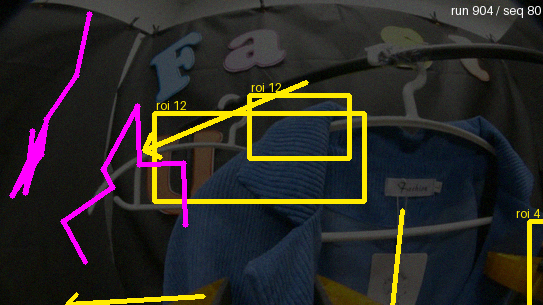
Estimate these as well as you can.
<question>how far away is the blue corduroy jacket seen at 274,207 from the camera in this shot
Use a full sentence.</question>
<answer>The blue corduroy jacket seen at 274,207 appears at a camera distance of 4 inches.</answer>
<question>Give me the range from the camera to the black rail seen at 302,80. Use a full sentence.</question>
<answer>The z-distance from the camera to the black rail seen at 302,80 is 9 inches.</answer>
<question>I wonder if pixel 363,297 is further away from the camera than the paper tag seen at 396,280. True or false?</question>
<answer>False.</answer>
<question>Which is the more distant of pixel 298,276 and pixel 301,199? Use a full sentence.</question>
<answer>Checking pixel 298,276 against pixel 301,199, the farther from the camera turns out to be pixel 301,199.</answer>
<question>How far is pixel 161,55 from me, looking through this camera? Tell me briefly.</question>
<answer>Pixel 161,55 appears at a camera distance of 30 inches.</answer>
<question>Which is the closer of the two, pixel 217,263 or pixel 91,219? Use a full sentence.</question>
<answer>Of pixel 217,263 and pixel 91,219, the lower depth value goes to pixel 217,263.</answer>
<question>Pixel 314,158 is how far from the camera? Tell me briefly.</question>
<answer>Pixel 314,158 appears at a camera distance of 5 inches.</answer>
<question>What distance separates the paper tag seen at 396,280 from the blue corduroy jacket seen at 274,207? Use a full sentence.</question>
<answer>The paper tag seen at 396,280 and the blue corduroy jacket seen at 274,207 sit about 5 inches from each other.</answer>
